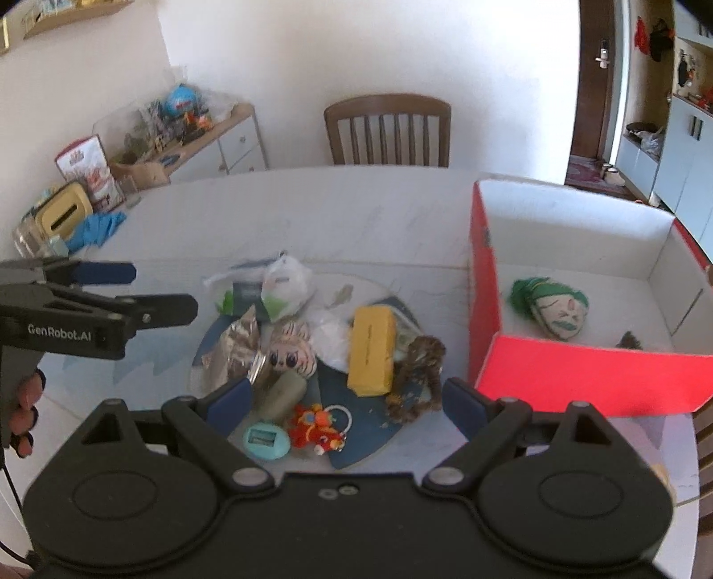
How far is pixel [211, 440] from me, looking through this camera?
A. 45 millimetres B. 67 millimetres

B

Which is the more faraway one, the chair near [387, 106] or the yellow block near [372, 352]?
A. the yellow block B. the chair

B

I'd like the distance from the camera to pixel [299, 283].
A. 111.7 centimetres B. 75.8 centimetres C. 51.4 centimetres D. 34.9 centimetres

D

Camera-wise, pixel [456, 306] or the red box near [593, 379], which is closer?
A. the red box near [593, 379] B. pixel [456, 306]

A

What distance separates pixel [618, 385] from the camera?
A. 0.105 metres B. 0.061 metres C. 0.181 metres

C

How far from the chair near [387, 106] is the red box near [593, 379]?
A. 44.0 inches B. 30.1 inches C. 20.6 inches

A

